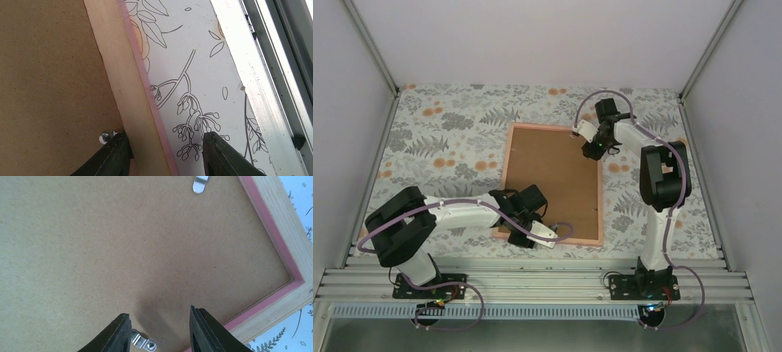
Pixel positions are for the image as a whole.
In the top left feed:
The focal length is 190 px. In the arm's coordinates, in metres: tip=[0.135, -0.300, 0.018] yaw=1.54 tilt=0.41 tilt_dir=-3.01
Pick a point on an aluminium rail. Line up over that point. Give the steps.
Aluminium rail: pixel (258, 56)
Going straight down, the gripper lands at: (167, 137)
Gap right in the picture ≈ 0.056 m
Gap up in the picture ≈ 0.044 m
Picture right, in the arm's axes = (cos(yaw), sin(yaw)) = (cos(1.54), sin(1.54)) = (0.031, 1.000)
Picture up, in the arm's axes = (-sin(yaw), cos(yaw)) = (-1.000, 0.031)
Move = gap right × picture right + gap up × picture up = 0.056 × (0.031, 1.000) + 0.044 × (-1.000, 0.031) = (-0.042, 0.057) m
New position = tip + move = (0.135, -0.300) + (-0.042, 0.057) = (0.093, -0.243) m
Distance to move = √((-0.042)² + 0.057²) = 0.071 m
Lined up before the move (within 0.02 m)? 0.071 ≥ 0.02, so no
